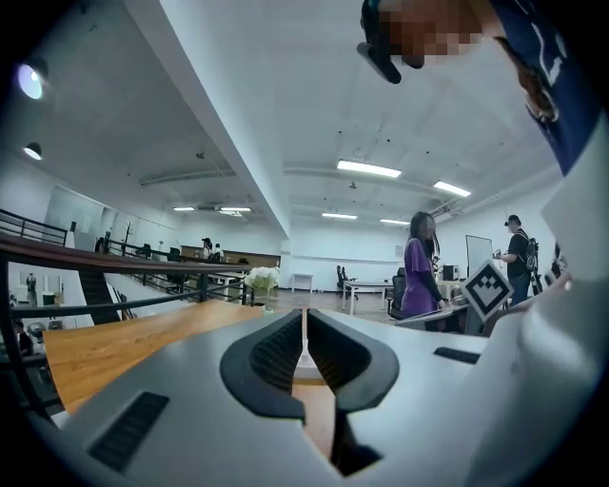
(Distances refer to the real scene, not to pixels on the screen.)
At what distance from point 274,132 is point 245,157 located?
142.1cm

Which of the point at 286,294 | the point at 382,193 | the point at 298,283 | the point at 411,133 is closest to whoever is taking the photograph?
the point at 411,133

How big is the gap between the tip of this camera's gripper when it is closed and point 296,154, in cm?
380.0

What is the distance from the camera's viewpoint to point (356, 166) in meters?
2.335

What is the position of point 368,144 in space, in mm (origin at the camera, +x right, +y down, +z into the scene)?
(1416, -2187, 2666)

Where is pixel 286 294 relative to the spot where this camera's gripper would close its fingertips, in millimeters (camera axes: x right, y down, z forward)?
(-682, 1907, 5098)

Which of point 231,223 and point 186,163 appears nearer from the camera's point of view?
point 186,163

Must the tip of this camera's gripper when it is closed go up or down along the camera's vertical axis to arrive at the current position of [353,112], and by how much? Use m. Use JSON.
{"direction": "up", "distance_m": 2.425}

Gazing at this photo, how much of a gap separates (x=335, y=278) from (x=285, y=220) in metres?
3.227

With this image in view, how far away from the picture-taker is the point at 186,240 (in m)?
5.930

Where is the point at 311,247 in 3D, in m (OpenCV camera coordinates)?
(0.291, 0.226, 6.073)

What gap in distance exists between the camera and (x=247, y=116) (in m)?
1.335

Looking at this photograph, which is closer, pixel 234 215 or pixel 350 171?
pixel 350 171

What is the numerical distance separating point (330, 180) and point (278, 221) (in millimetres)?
1977

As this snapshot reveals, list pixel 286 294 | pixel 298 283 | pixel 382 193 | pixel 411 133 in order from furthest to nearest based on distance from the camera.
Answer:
pixel 298 283
pixel 286 294
pixel 382 193
pixel 411 133

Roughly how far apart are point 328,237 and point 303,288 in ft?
8.115

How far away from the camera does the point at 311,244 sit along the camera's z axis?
6079 mm

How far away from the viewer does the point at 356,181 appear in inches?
144.61

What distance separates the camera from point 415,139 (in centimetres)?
223.3

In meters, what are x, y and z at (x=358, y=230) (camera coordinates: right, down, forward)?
(2.334, -0.518, 6.041)

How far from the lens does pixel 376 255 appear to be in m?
5.950

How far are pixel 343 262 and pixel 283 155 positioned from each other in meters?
4.633

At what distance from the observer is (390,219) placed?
5578 mm

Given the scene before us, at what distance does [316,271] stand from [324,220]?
2245 millimetres

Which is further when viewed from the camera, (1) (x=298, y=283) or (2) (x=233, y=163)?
(1) (x=298, y=283)

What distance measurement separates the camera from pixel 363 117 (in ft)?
6.818

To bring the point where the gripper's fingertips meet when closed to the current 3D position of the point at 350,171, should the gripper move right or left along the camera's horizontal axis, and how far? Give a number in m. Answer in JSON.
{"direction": "right", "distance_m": 1.199}
